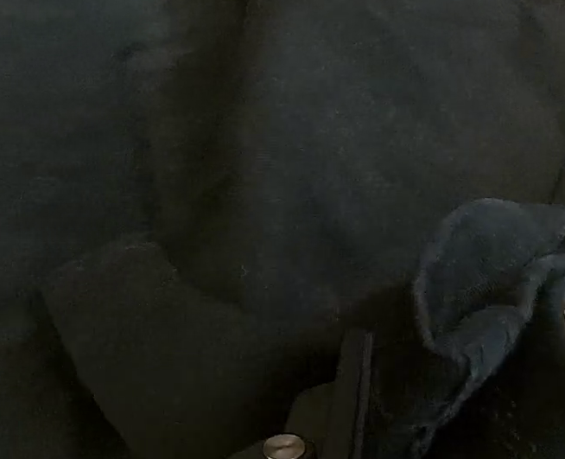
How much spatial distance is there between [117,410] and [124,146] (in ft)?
0.242

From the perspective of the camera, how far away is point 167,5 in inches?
6.51

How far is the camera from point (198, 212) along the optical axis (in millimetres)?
146

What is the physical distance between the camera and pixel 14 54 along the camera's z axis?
0.460 ft

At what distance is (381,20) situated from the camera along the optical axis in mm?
170

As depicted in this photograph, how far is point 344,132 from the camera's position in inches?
6.15

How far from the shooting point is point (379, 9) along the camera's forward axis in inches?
6.69

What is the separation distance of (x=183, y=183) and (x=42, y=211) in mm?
42

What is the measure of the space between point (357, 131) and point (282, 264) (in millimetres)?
48

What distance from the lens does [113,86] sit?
15.3 cm

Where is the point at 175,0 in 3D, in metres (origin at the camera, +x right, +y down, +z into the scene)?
(-0.039, -0.077, 0.167)

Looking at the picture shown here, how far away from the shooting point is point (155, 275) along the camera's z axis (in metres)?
0.139

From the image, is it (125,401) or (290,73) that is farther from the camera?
(290,73)

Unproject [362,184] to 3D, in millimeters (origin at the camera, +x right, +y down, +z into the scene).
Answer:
(23, -13, 153)

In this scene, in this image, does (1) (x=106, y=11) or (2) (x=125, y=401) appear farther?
(1) (x=106, y=11)

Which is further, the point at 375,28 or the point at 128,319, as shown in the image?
the point at 375,28

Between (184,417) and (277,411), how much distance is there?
0.024m

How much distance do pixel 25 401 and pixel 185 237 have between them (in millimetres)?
65

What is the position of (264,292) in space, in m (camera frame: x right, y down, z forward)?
(-0.005, 0.016, 0.137)

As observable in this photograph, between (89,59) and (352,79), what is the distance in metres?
0.084

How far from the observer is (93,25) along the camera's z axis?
0.154 meters
